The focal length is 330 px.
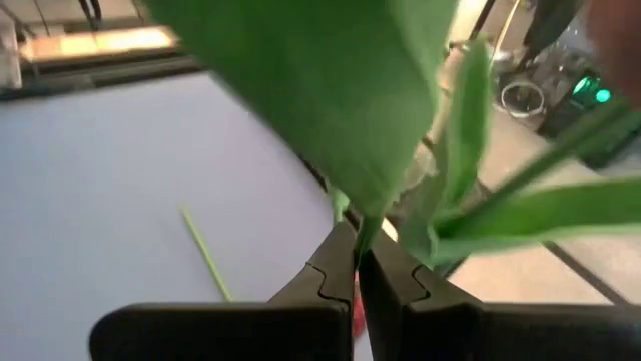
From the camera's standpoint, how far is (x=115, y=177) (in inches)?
14.85

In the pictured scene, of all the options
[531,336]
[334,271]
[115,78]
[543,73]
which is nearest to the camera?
[531,336]

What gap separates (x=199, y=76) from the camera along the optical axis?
541 millimetres

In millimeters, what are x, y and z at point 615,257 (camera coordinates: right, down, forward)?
(1416, 364, 1559)

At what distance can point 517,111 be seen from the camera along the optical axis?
7.923 ft

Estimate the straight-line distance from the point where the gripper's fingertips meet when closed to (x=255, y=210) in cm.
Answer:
28.5

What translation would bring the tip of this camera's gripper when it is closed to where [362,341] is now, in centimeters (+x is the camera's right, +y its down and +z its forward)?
(2.4, 12.9, 19.1)

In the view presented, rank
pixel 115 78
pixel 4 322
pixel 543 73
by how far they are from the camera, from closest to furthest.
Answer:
pixel 4 322 < pixel 115 78 < pixel 543 73

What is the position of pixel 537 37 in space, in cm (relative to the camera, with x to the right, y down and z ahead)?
(167.5, -113.7, 251.9)

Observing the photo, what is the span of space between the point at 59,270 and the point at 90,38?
445mm

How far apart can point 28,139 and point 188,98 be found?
0.659 feet

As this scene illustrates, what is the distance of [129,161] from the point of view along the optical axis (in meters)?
0.40

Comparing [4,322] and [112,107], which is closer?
[4,322]

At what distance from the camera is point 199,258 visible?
12.92 inches

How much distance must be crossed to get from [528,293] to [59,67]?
1631 mm

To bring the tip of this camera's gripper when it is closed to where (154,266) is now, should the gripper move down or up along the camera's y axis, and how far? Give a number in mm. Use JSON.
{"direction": "down", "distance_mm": 64}

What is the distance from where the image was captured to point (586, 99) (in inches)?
82.76

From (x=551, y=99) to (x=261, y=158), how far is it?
2.71m

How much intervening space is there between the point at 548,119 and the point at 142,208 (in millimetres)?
2705

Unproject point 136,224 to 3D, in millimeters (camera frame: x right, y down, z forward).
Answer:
(-200, 45, 342)

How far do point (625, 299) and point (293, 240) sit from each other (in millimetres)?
1749

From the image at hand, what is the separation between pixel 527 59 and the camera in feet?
8.67

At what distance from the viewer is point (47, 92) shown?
17.64 inches

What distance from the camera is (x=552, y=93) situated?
2.40 meters

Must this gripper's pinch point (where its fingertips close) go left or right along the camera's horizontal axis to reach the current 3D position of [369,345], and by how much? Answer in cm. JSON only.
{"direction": "right", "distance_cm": 3.1}

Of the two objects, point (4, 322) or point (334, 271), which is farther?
point (4, 322)

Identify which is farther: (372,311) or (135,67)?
(135,67)
